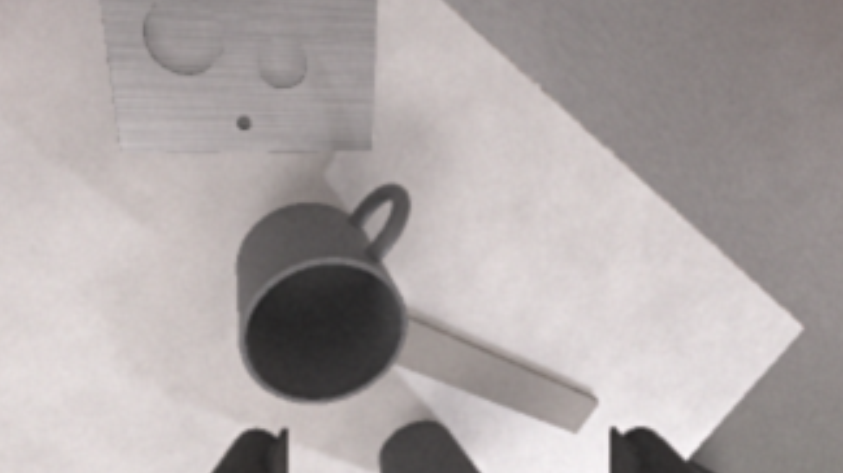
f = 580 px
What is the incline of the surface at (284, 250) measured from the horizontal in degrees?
90
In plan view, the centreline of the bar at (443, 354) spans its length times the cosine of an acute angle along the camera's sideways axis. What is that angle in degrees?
34
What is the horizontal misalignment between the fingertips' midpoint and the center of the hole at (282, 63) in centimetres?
7.8
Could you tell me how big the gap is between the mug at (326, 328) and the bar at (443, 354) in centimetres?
1.2
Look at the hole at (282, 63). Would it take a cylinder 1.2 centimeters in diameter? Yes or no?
yes
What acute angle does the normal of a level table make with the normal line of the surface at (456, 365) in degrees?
0
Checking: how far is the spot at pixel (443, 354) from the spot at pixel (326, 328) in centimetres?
8.9
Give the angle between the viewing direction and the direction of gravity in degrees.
29
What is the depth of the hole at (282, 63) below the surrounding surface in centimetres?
0.5
